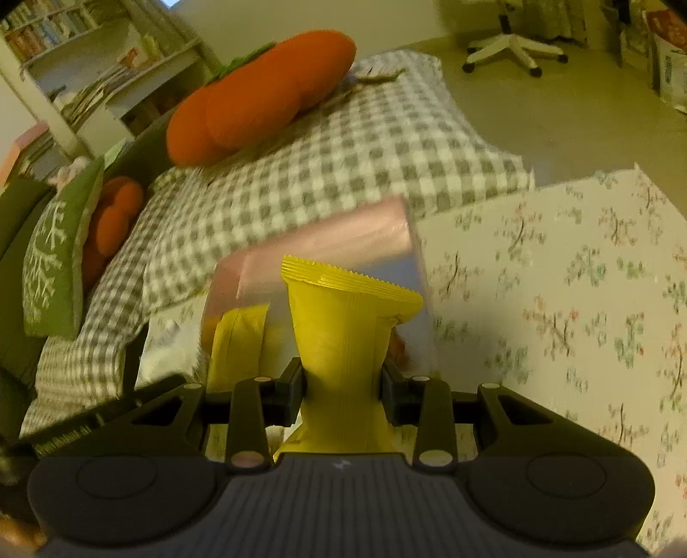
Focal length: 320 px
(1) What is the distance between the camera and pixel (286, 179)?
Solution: About 392 mm
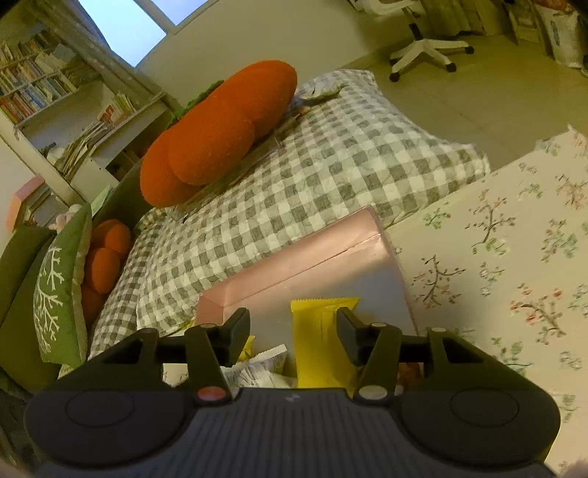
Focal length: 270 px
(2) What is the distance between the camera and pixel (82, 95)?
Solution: About 1305 mm
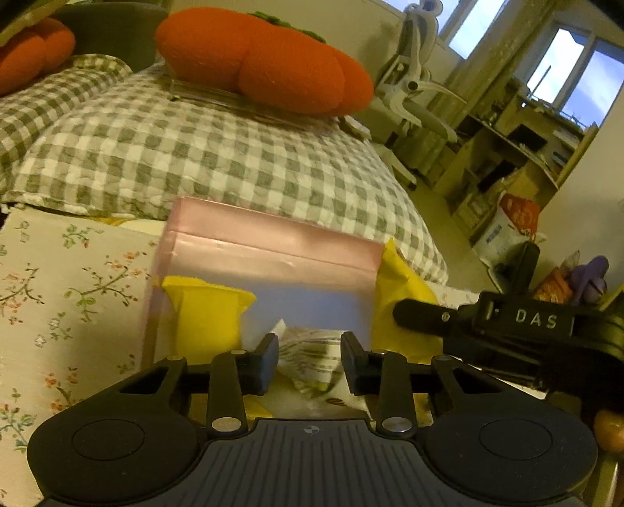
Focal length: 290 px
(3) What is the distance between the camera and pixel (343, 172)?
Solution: About 356 mm
